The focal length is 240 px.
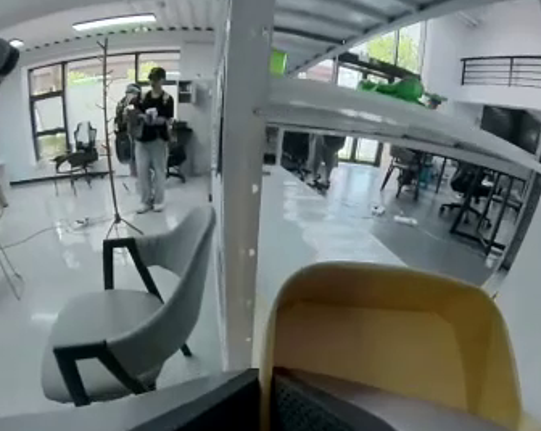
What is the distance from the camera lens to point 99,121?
12.108ft

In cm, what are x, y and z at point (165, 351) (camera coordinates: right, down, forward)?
(-23.1, 28.9, 45.2)

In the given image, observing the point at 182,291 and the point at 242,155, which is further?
the point at 182,291

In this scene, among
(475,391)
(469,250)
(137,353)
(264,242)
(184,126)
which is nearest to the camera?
(475,391)

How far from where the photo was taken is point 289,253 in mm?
763

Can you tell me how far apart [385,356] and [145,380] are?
587mm

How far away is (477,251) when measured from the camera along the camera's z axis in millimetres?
1855

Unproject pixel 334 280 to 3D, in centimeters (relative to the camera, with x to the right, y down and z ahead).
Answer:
(3.6, 3.7, 13.2)

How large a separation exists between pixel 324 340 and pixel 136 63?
5047mm

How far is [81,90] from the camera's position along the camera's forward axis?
3.510 meters

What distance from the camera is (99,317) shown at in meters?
0.623

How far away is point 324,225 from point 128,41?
4678 millimetres

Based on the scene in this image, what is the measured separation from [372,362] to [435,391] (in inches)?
2.14

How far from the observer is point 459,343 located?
133mm

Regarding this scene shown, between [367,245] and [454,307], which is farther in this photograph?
[367,245]

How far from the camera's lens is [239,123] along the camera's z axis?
0.174 meters

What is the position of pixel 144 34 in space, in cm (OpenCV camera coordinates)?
(-209.5, -308.7, 341.1)

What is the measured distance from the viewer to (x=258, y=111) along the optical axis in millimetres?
174

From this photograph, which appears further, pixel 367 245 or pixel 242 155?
pixel 367 245

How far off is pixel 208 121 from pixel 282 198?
3.250 m

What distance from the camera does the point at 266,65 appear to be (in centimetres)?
16.4

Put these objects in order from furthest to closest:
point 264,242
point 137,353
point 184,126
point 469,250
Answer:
point 184,126 > point 469,250 > point 264,242 > point 137,353

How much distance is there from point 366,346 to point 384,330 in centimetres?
1.6
